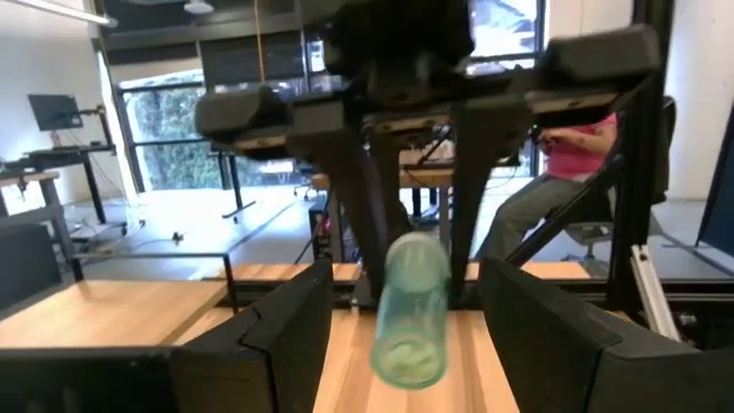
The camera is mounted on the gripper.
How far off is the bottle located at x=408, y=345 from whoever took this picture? Depth: 13.7 centimetres.
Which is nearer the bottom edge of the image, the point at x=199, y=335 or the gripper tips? The point at x=199, y=335 is closer to the bottom edge than the gripper tips.
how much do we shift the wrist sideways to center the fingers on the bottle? My estimate is 0.4 centimetres to the right.
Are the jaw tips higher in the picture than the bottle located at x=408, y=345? Yes.
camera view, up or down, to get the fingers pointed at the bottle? Should be down.
